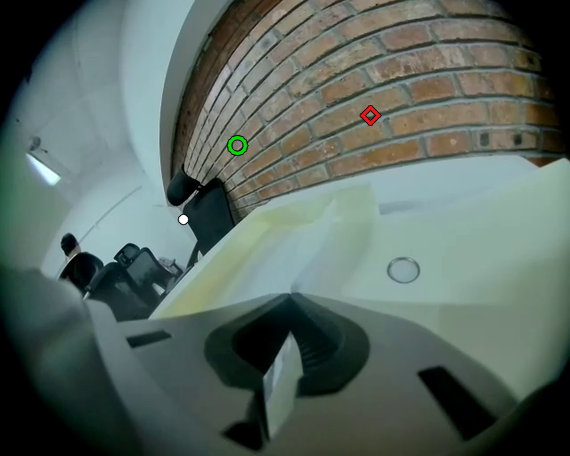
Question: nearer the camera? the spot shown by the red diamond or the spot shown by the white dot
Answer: The spot shown by the red diamond, it seems.

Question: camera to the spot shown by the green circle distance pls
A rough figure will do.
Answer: About 49 cm from the camera.

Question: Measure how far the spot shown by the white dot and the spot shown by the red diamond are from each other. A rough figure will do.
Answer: It's about 330 cm.

